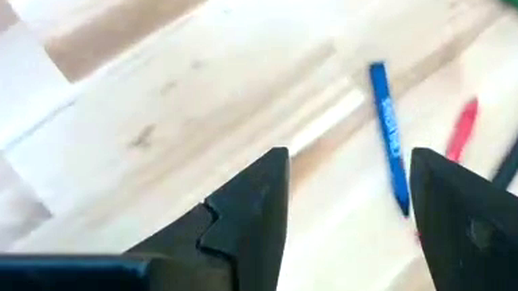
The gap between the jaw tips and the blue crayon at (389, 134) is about 0.136 m.
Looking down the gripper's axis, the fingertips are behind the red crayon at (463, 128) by 0.140 m.
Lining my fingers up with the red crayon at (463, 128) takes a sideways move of 0.076 m right.
